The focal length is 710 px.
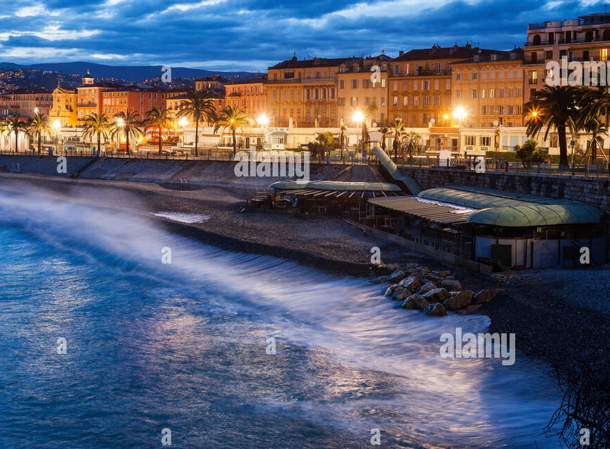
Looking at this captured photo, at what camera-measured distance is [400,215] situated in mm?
47643

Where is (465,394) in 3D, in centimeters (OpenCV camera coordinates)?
(430, 456, 1949)

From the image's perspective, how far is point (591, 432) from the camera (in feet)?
30.6

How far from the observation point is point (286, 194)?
177 ft

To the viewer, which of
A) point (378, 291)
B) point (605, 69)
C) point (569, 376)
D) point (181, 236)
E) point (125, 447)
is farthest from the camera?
point (605, 69)

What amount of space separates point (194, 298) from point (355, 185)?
75.1ft

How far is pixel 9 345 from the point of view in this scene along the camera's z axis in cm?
2454

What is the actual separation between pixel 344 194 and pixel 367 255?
1423 centimetres

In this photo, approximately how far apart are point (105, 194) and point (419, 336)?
51269mm

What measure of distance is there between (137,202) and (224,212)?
1292cm

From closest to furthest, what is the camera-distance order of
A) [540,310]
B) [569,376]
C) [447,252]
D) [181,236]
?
[569,376]
[540,310]
[447,252]
[181,236]

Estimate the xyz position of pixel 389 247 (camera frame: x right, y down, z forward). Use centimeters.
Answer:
(451, 124, 3839)

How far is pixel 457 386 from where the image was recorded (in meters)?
20.0

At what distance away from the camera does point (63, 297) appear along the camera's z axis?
3151cm

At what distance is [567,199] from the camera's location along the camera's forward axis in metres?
38.7

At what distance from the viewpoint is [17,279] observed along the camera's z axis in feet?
117

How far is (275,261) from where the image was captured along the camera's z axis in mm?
36283

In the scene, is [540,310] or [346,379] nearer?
[346,379]

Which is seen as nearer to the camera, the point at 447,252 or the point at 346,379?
the point at 346,379

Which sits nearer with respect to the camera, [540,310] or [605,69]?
[540,310]

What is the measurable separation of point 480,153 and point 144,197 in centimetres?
3180

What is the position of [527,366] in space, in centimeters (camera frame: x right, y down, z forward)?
(630, 402, 2062)

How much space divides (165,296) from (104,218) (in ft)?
87.1
